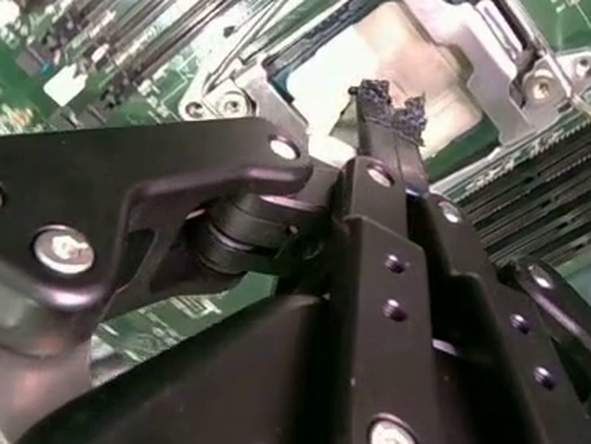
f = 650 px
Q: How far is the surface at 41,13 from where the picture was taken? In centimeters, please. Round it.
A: Around 17 cm
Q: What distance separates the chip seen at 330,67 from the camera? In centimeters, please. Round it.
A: Around 17 cm
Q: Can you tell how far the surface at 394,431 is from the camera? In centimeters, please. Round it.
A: Around 7 cm
